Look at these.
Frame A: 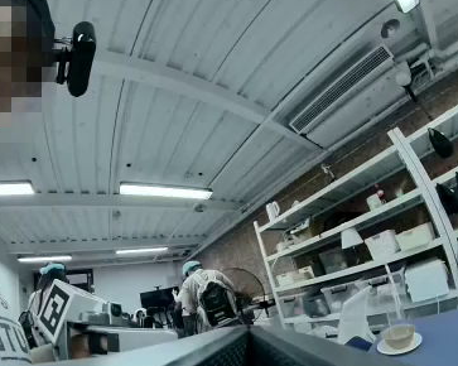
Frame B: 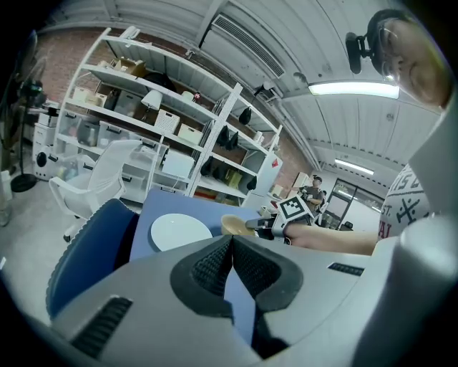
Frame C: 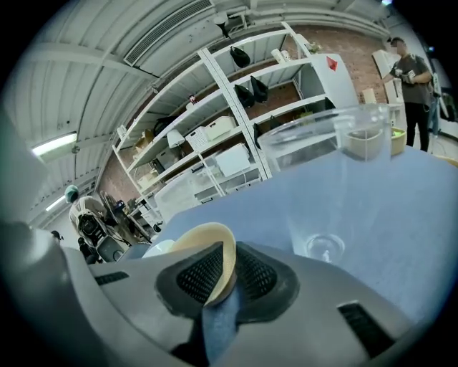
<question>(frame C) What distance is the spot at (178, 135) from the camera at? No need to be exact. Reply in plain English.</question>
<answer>About 4 feet from the camera.</answer>
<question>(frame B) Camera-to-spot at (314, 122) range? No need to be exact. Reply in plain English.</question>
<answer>7 feet.</answer>
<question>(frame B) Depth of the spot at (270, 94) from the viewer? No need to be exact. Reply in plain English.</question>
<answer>6 feet, roughly.</answer>
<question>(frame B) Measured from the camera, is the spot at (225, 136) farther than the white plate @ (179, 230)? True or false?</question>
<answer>True.</answer>
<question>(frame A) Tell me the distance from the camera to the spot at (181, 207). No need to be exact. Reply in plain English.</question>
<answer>Roughly 10 feet from the viewpoint.</answer>
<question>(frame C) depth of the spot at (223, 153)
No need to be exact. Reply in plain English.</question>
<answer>The spot at (223, 153) sits about 3 feet away.</answer>
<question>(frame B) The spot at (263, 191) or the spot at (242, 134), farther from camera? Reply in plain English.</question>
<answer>The spot at (263, 191), by depth.</answer>
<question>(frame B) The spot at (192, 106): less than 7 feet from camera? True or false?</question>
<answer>True.</answer>
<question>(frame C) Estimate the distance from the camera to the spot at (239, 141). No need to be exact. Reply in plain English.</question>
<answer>About 5 feet from the camera.</answer>
